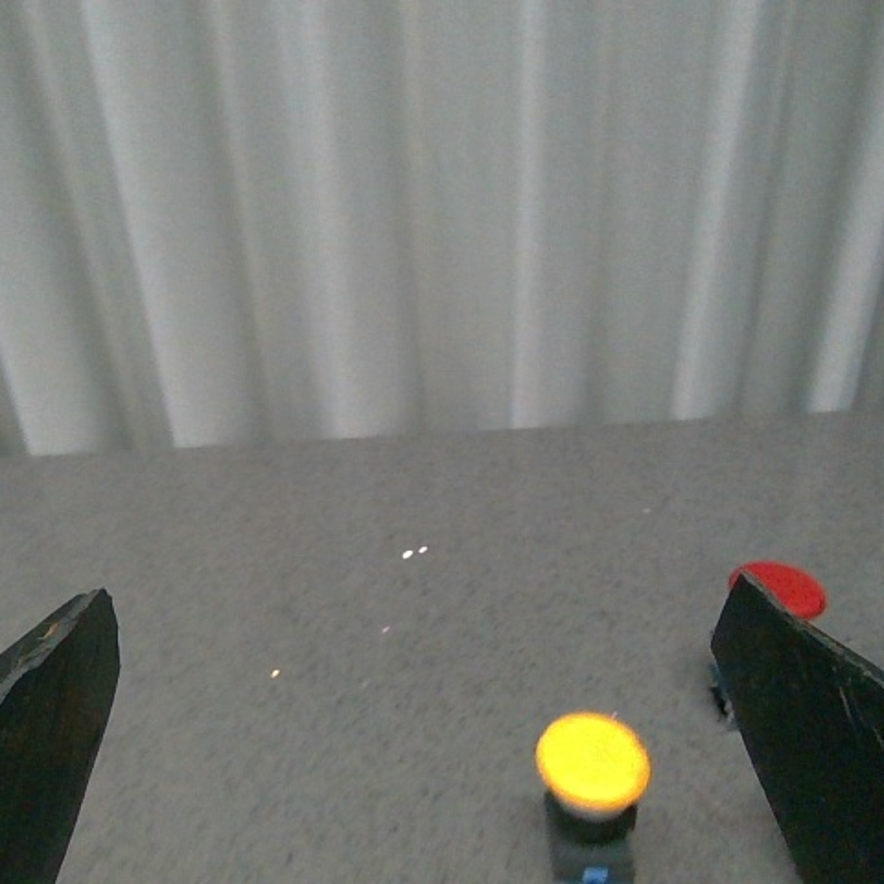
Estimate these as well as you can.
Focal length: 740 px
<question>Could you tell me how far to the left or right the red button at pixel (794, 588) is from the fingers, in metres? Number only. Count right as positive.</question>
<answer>0.190</answer>
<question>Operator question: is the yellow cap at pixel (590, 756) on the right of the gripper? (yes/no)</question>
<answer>yes</answer>
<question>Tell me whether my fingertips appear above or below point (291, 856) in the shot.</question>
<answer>above</answer>
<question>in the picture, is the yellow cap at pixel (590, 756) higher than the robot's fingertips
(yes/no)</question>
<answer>no</answer>
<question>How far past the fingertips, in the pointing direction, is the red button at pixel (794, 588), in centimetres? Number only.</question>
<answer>16.7</answer>
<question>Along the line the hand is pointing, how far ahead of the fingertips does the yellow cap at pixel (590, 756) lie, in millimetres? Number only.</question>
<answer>93</answer>
